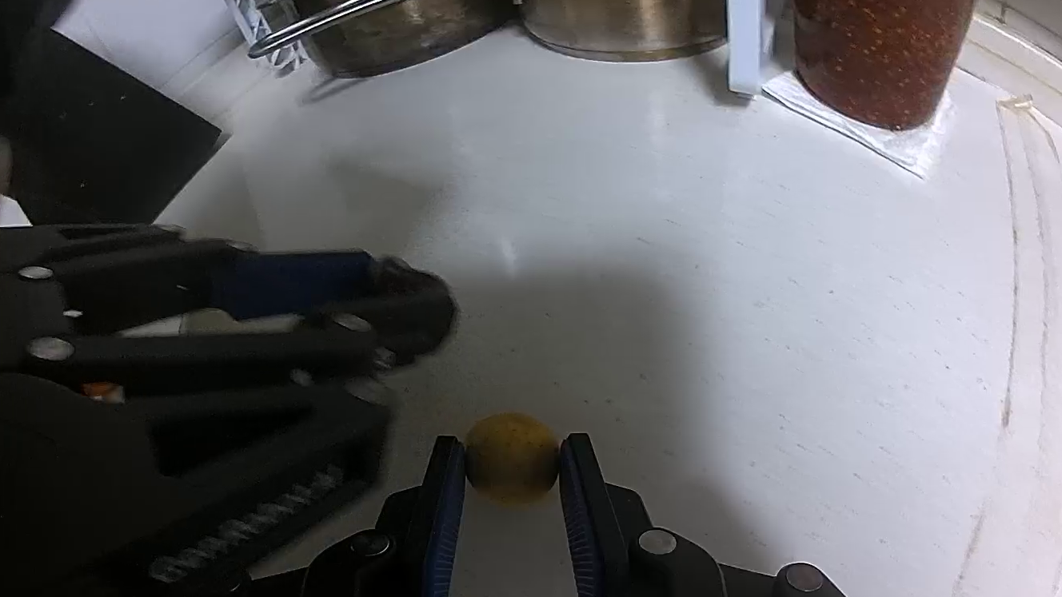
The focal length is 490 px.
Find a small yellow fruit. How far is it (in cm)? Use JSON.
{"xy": [513, 449], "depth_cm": 12.0}
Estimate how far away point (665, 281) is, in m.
0.166
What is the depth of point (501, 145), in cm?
23.2
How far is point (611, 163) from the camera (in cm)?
20.6
